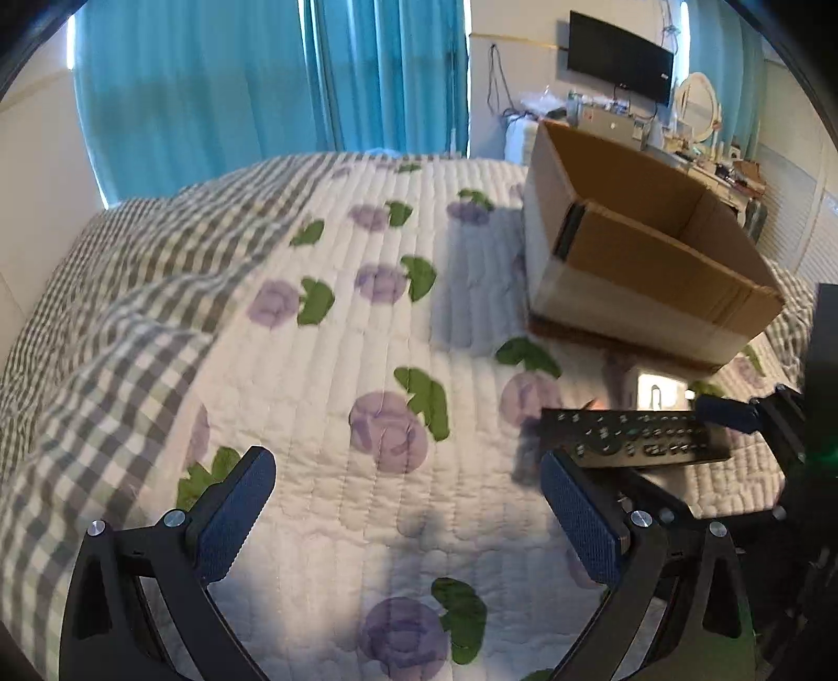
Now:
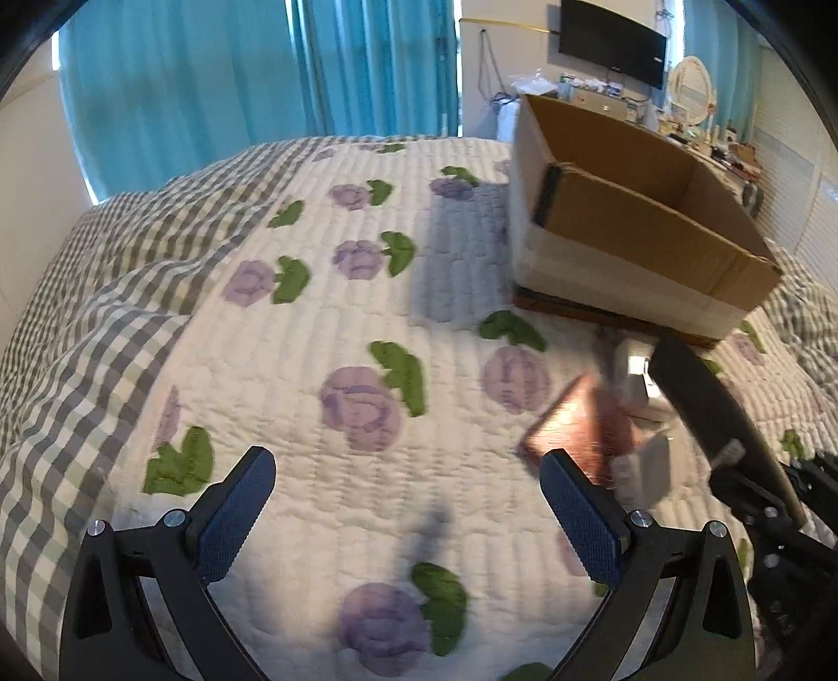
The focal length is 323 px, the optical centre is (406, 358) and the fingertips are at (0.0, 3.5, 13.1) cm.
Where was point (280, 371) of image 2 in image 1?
[308, 394]
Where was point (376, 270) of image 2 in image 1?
[398, 294]
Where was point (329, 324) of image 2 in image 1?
[354, 348]
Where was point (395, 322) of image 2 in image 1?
[418, 347]
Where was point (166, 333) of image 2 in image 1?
[192, 351]
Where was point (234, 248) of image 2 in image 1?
[256, 266]
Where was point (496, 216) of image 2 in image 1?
[511, 242]
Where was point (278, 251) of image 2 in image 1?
[301, 271]
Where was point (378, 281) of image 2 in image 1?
[400, 305]
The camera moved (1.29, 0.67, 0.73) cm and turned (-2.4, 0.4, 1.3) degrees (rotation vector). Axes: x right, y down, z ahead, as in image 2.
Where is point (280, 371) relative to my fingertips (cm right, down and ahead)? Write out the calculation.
Same point in image 1: (308, 394)
Lens distortion: too large to triangulate
Depth: about 16.0 cm
Right of the camera: about -6.6 cm
Down from the camera: about 0.7 cm
Offset = (right, down, depth) - fingertips = (-6.6, 0.7, 16.0) - (0.0, 3.5, 13.1) = (-6.6, -2.8, 2.9) cm
Is that point where the fingertips would close? no
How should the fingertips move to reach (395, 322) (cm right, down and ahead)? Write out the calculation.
Same point in image 1: (418, 347)
Lens distortion: small
Corrected for the turn = (418, 347) rotated by (2.4, -0.4, -1.3) degrees = (415, 333)
Disparity in x = 415 - 395 = 20 px
Pixels from centre = 415 - 406 = 9 px
Depth = (focal length * move right - pixels from centre * move ahead) / disparity = (323 * 1.29 - 9 * 0.73) / 20 = (416.67 - 6.57) / 20 = 410.1 / 20 = 20.5 cm
Right of the camera = (x - centre x) * depth / focal length = (395 - 406) * 20.5 / 323 = -0.7 cm
Down from the camera = (y - centre y) * depth / focal length = (322 - 358) * 20.5 / 323 = -2.3 cm
Offset = (right, down, depth) - fingertips = (-0.7, -2.3, 20.5) - (0.0, 3.5, 13.1) = (-0.7, -5.8, 7.4) cm
Is that point where the fingertips would close? no
